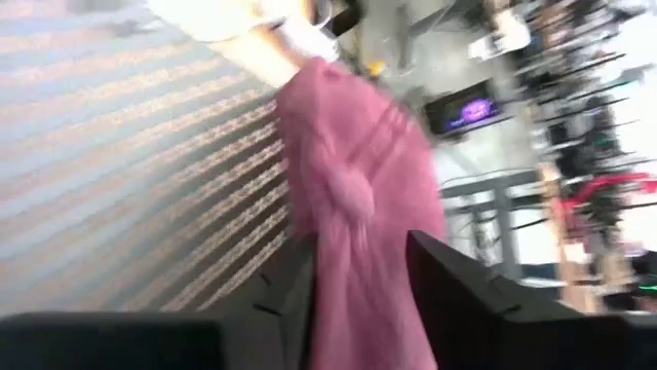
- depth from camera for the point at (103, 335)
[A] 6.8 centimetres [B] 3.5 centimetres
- B
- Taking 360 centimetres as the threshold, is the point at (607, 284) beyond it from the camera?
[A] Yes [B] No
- B
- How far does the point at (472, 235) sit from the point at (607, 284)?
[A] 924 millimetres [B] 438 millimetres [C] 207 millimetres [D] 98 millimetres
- A
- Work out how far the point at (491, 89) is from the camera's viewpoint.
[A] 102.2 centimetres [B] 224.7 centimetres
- B
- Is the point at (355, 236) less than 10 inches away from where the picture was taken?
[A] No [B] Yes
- B
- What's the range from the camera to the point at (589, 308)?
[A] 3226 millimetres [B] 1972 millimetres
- B
